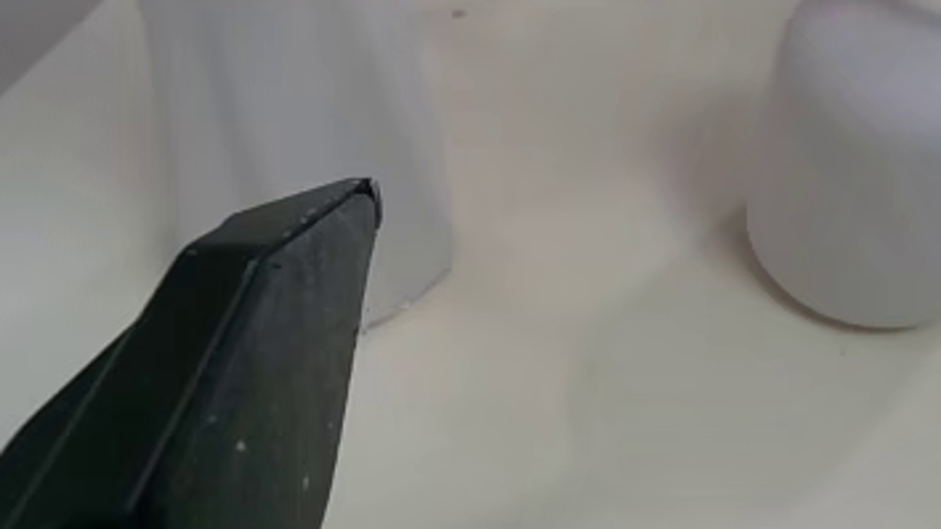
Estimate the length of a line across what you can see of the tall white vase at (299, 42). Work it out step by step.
Physical size ≈ 5.7 cm
Endpoints: (151, 68), (408, 23)
Size in pixels = √((408 - 151)² + (68 - 23)²) = 261 px
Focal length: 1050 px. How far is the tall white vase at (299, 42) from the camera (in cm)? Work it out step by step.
Distance = focal length · physical size / size in pixels = 1050 · 5.7 / 261 = 22.9 cm
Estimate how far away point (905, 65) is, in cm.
23.5
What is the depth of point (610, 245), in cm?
30.2
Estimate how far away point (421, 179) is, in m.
0.271
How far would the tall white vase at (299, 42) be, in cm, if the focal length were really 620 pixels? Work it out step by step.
Distance = focal length · physical size / size in pixels = 620 · 5.7 / 261 = 13.5 cm
